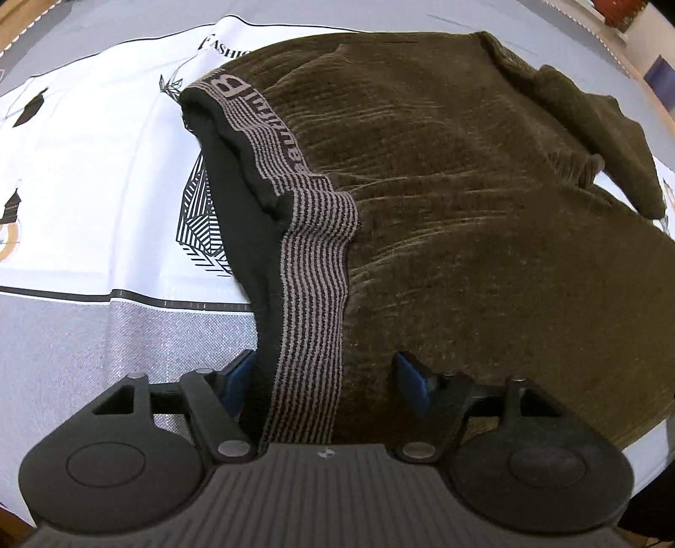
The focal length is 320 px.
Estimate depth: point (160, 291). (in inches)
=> 7.3 in.
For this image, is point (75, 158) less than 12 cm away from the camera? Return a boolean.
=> False
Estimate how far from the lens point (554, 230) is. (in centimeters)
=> 21.1 cm.
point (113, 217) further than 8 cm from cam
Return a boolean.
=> True
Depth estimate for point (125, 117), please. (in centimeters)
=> 22.2 cm.
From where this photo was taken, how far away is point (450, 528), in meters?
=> 0.038 m.
